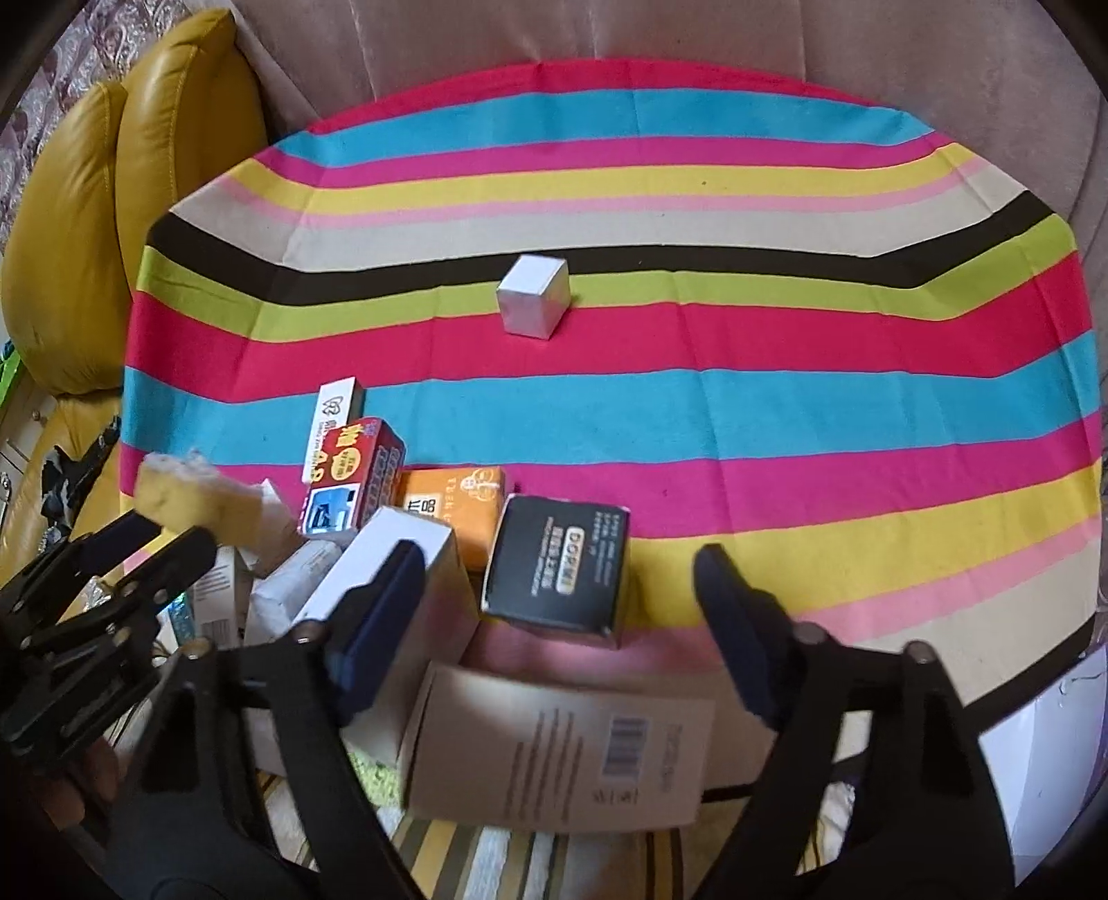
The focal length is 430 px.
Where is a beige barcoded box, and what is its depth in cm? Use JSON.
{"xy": [561, 747], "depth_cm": 9.9}
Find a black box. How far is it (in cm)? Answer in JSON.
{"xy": [555, 570], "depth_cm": 11.7}
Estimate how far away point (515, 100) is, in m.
0.377
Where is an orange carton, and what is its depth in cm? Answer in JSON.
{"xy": [450, 509], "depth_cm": 18.9}
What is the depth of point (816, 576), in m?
0.173
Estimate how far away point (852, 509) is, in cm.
18.9
